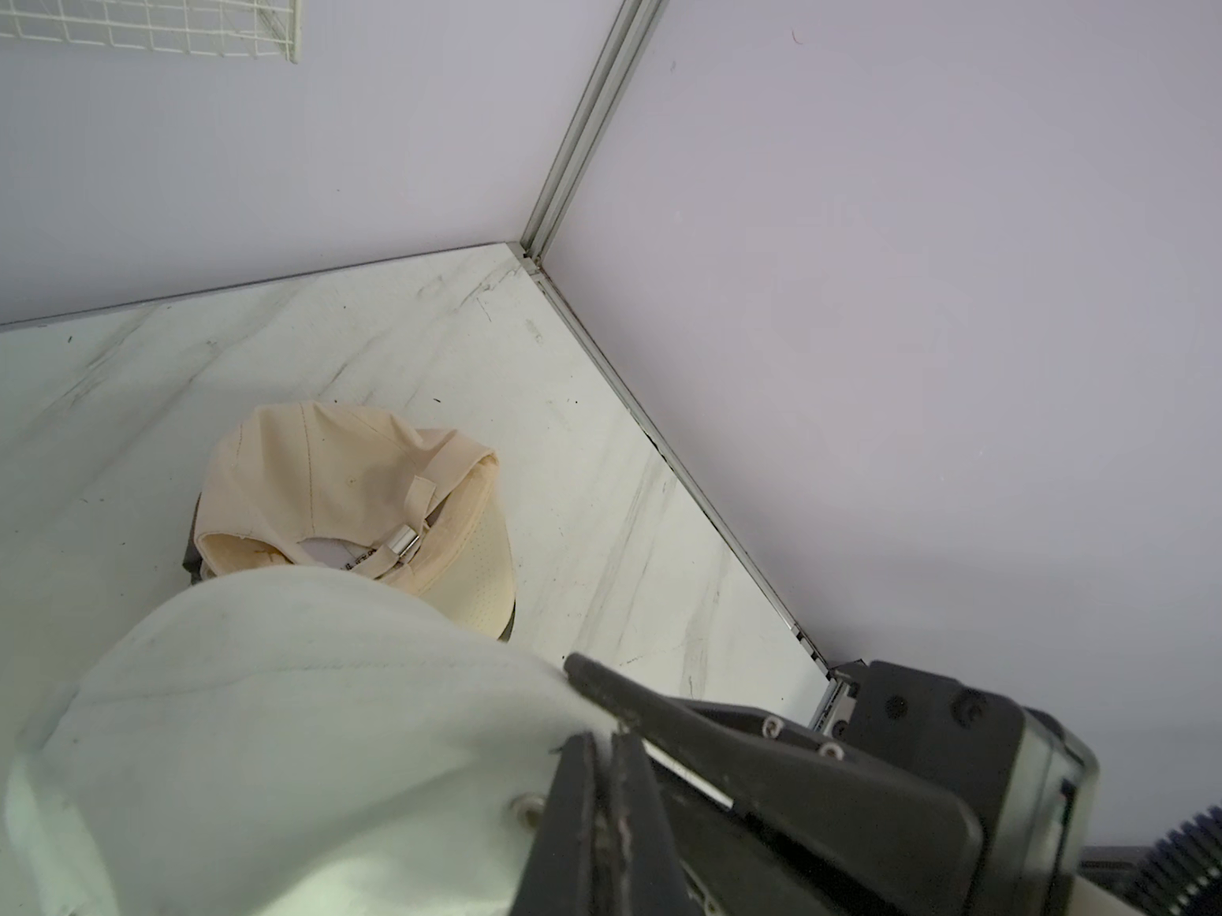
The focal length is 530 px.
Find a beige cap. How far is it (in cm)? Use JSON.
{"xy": [333, 487], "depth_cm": 41.4}
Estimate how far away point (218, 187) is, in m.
0.456
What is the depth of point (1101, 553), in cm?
50.5
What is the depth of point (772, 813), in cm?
10.1
